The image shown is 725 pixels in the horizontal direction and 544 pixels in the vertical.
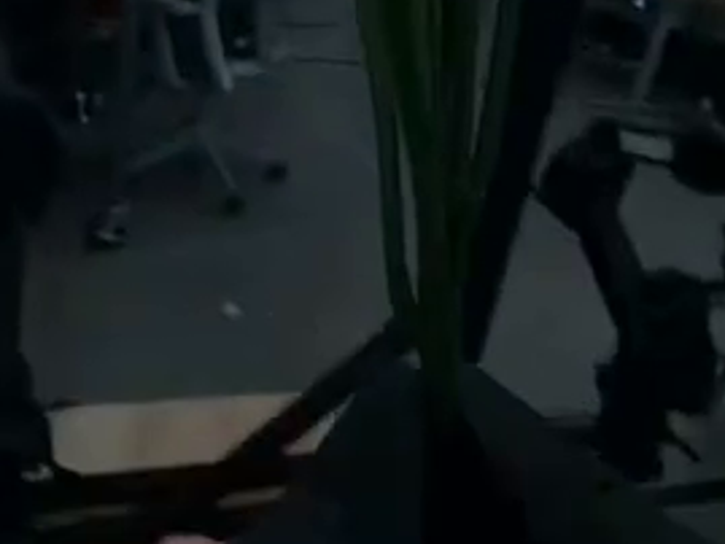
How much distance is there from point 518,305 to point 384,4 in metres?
3.002

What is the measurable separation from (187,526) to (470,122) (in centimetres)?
66.5

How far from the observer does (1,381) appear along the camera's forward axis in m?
0.597

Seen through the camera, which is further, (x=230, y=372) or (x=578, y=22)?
(x=230, y=372)

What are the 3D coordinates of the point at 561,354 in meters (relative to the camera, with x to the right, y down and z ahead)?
(0.643, 0.265, 2.821)

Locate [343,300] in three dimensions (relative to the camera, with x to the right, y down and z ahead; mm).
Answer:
(-60, 90, 2802)

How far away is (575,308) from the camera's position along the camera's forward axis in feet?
10.166

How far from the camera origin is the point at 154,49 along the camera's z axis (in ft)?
9.661

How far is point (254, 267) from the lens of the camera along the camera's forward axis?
9.394 feet

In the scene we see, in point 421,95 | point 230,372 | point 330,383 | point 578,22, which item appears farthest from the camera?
point 230,372

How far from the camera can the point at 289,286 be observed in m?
2.806

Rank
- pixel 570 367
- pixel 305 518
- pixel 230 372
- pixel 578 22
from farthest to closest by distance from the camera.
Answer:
pixel 570 367
pixel 230 372
pixel 578 22
pixel 305 518

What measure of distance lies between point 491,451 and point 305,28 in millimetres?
4994

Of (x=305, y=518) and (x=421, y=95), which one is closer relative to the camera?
(x=305, y=518)

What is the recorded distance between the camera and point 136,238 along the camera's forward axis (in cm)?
289.6

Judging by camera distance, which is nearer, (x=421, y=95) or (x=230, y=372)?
(x=421, y=95)

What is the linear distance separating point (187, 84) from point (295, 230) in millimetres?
633

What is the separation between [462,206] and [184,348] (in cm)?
237.3

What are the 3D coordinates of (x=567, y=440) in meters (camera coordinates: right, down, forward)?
(0.019, 0.016, 0.083)

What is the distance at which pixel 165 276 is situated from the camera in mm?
2727

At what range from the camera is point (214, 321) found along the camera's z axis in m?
2.557

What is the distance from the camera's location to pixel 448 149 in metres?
0.098

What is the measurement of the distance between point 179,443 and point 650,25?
498.1 cm
